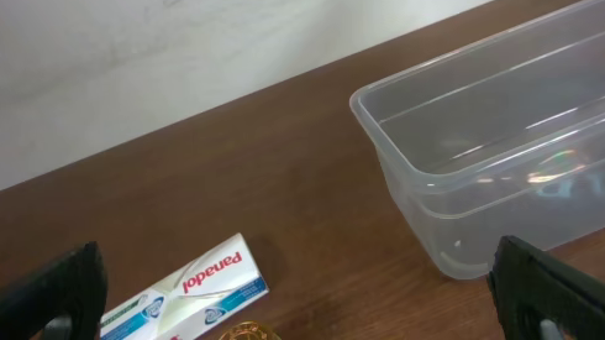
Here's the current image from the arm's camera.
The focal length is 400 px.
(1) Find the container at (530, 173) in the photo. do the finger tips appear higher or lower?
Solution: Lower.
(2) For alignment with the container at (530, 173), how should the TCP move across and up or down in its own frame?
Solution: Right by 0.125 metres, then down by 0.050 metres.
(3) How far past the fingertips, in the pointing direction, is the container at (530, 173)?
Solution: About 0.112 metres.
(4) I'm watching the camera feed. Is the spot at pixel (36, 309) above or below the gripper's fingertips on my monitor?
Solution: Below.
